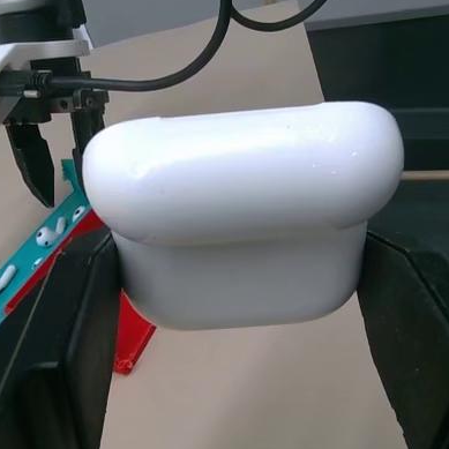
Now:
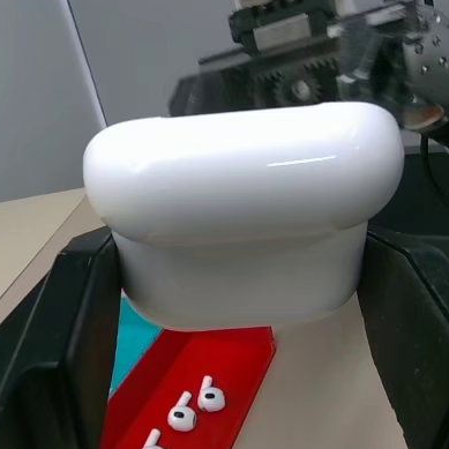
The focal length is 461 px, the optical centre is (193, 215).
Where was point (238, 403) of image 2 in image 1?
hidden
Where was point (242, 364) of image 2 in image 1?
hidden
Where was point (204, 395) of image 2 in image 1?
hidden
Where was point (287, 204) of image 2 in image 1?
moved
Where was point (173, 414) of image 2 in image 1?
hidden
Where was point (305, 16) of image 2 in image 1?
out of view
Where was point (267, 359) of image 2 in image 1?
hidden
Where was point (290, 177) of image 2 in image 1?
moved
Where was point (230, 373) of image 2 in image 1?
hidden
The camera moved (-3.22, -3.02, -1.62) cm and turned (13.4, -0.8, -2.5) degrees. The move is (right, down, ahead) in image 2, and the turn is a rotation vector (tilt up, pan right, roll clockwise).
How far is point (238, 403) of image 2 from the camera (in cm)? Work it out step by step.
Same point in image 1: hidden, so can't triangulate
Estimated depth ≈ 28.4 cm
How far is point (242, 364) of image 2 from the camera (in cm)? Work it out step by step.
Same point in image 1: hidden, so can't triangulate
Estimated depth ≈ 31.3 cm
